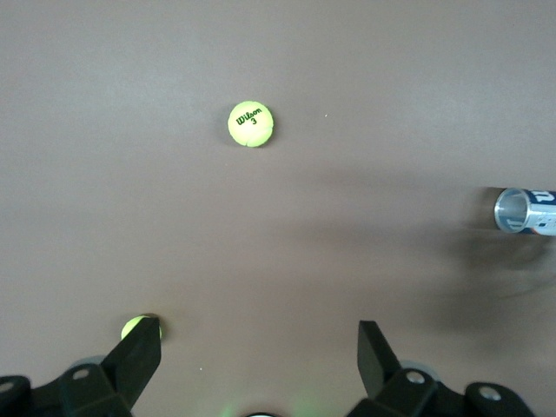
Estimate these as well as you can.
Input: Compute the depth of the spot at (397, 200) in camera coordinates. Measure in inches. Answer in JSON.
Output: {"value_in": 23.1}
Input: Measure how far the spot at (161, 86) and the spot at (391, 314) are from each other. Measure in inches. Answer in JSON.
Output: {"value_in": 22.6}
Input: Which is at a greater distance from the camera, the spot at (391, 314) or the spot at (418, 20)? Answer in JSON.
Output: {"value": "spot at (391, 314)"}
